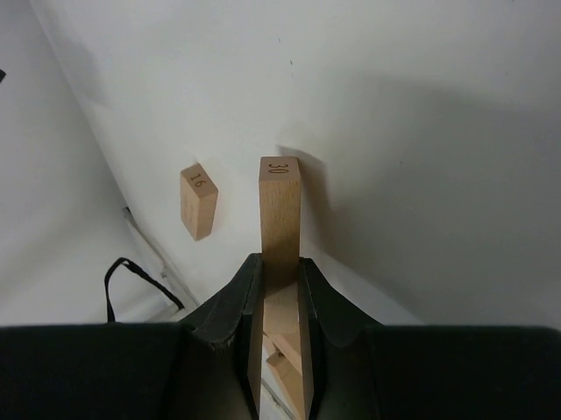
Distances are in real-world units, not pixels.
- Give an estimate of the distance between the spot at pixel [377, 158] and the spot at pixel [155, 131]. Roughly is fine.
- Approximately 22 cm.
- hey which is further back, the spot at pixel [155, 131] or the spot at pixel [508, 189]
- The more distant is the spot at pixel [155, 131].
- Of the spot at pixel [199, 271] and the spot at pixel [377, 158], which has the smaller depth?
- The spot at pixel [377, 158], I think.
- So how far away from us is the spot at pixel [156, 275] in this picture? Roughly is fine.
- Maybe 73 cm.
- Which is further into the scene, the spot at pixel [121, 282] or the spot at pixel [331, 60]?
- The spot at pixel [121, 282] is deeper.
